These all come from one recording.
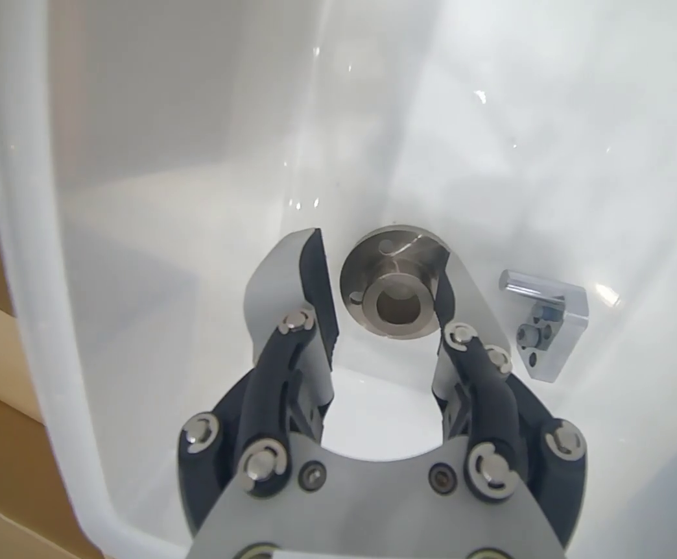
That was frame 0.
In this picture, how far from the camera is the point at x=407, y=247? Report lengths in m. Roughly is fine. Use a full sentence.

From where the picture was taken, the point at x=407, y=247 is about 0.13 metres away.

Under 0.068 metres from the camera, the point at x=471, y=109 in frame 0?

nope

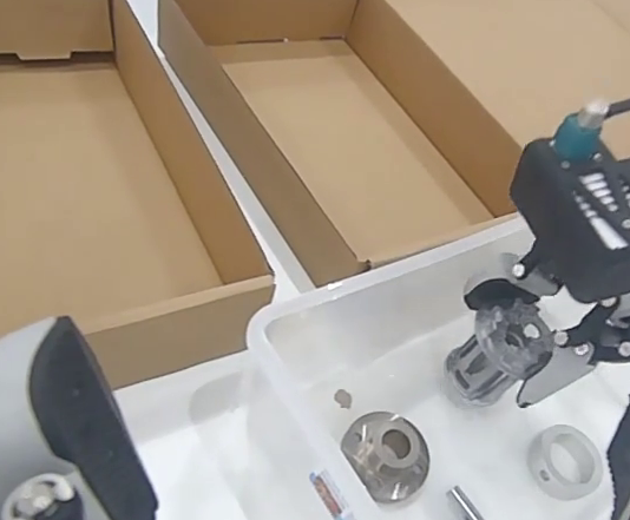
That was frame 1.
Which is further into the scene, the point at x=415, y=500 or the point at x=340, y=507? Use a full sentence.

Seen from the camera, of the point at x=415, y=500 and the point at x=340, y=507 the further one is the point at x=415, y=500.

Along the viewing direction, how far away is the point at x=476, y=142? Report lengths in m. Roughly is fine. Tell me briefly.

The depth of the point at x=476, y=142 is 0.51 metres.

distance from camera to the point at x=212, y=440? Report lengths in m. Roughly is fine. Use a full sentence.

By my estimate, the point at x=212, y=440 is 0.32 metres from the camera.

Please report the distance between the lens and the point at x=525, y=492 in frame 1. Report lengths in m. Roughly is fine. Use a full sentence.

Looking through the camera, the point at x=525, y=492 in frame 1 is about 0.35 metres away.

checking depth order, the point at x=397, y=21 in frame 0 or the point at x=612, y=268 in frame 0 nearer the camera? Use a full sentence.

Checking the point at x=397, y=21 in frame 0 against the point at x=612, y=268 in frame 0, the one with less depth is the point at x=397, y=21 in frame 0.

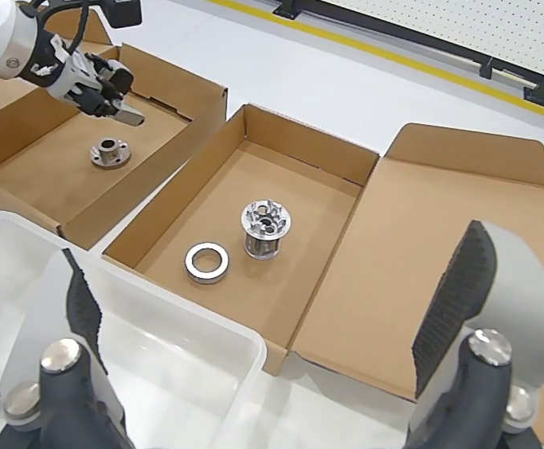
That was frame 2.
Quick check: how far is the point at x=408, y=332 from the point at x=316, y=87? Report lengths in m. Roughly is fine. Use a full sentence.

The Euclidean distance from the point at x=408, y=332 to the point at x=316, y=87 measures 1.27 metres.

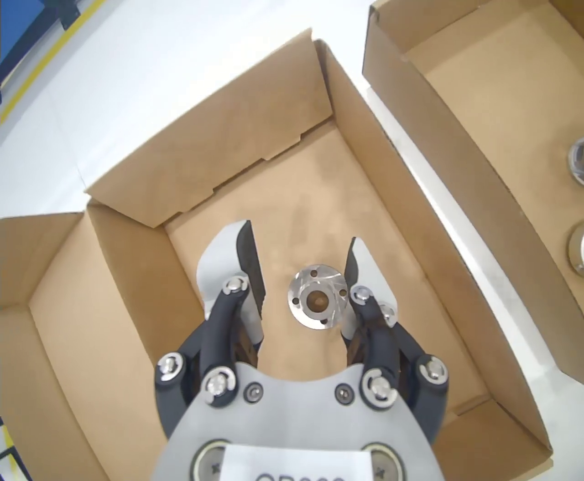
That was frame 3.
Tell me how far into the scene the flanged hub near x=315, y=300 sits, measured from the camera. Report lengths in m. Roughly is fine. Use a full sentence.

The flanged hub near x=315, y=300 lies at roughly 0.19 metres from the camera.

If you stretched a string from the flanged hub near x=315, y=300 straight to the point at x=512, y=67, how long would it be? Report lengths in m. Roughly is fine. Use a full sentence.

The vector from the flanged hub near x=315, y=300 to the point at x=512, y=67 has a length of 0.26 metres.

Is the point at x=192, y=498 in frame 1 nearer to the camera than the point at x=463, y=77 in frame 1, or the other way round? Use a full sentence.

Between the point at x=192, y=498 in frame 1 and the point at x=463, y=77 in frame 1, the nearer to the camera turns out to be the point at x=192, y=498 in frame 1.

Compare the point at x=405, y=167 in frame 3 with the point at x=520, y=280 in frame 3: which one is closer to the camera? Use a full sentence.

In the comparison between the point at x=405, y=167 in frame 3 and the point at x=520, y=280 in frame 3, the closer to the camera is the point at x=405, y=167 in frame 3.

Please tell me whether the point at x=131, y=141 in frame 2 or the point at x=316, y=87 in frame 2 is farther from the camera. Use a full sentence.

Ranking the point at x=131, y=141 in frame 2 and the point at x=316, y=87 in frame 2 by depth, the farther comes out as the point at x=316, y=87 in frame 2.

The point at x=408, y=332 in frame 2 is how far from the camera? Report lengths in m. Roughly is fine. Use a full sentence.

The distance from the camera to the point at x=408, y=332 in frame 2 is 0.34 metres.

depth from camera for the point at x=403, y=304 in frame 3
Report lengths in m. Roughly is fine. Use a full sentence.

Seen from the camera, the point at x=403, y=304 in frame 3 lies at a depth of 0.18 metres.

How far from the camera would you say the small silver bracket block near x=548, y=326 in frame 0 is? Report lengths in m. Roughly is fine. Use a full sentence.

The estimated depth of the small silver bracket block near x=548, y=326 in frame 0 from the camera is 0.13 metres.

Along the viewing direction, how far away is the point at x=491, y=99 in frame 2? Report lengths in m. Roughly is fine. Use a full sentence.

The point at x=491, y=99 in frame 2 sits 1.56 metres from the camera.

